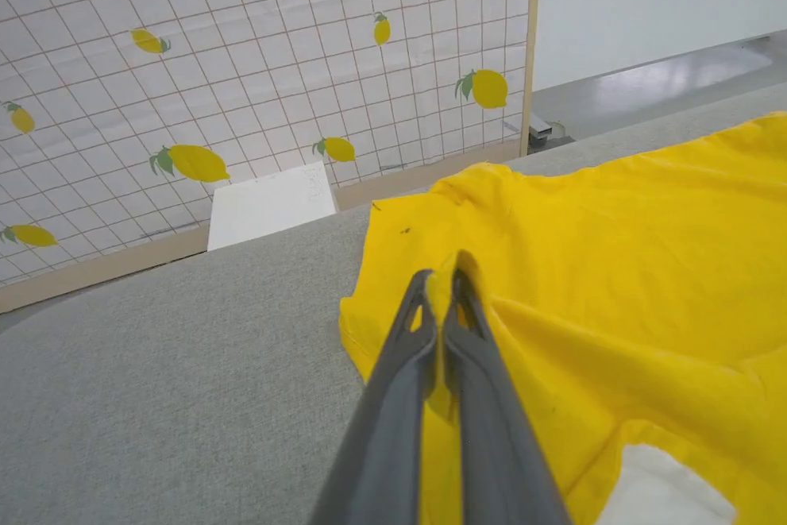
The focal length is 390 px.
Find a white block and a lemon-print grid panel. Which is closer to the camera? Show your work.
White block: at (267, 205), depth ≈ 71.9 cm
Lemon-print grid panel: at (197, 86), depth ≈ 63.7 cm
Depths: 63.7 < 71.9
Closer: lemon-print grid panel
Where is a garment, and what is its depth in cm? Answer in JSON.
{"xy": [673, 252], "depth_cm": 24.2}
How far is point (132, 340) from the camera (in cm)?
25.7
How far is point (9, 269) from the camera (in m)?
0.734
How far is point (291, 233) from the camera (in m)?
0.324
